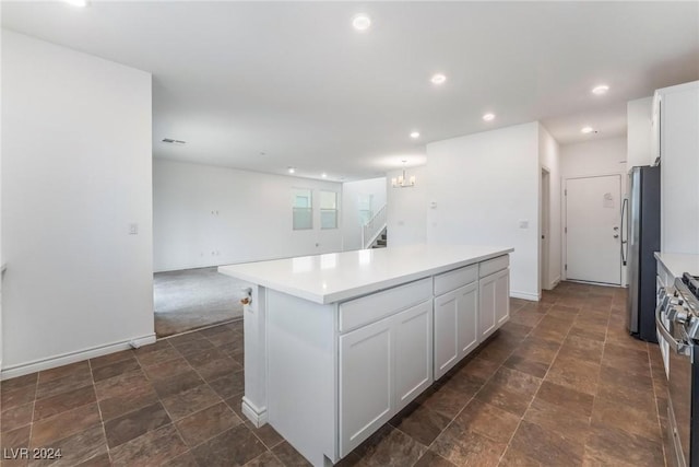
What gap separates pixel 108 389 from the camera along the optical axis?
82.4 inches

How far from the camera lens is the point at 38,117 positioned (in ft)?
7.70

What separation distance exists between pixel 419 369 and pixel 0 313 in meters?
3.13

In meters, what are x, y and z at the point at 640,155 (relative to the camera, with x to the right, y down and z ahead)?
(3.62, -0.96, 3.57)

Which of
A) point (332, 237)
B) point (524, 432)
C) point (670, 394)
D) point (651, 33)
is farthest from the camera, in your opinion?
point (332, 237)

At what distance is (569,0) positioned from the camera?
192 centimetres

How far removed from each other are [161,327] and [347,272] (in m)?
2.77

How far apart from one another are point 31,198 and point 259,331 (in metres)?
2.29

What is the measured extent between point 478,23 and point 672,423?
262 centimetres

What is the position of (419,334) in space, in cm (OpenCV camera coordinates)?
(45, 64, 183)

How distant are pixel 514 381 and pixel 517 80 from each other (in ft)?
9.52

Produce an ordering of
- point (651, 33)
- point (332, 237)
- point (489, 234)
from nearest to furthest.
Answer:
1. point (651, 33)
2. point (489, 234)
3. point (332, 237)

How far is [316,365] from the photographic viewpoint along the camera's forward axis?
141 centimetres

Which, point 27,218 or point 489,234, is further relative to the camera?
point 489,234

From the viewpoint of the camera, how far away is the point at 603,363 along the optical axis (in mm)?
2447

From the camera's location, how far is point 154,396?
2.02 metres

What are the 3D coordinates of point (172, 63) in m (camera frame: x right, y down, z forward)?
(-1.69, -1.61, 2.74)

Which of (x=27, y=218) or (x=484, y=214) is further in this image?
(x=484, y=214)

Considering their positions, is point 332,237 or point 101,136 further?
point 332,237

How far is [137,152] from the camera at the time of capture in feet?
9.11

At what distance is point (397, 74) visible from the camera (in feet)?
9.63

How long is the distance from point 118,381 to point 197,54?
2.80 meters

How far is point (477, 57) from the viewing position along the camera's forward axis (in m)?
2.60
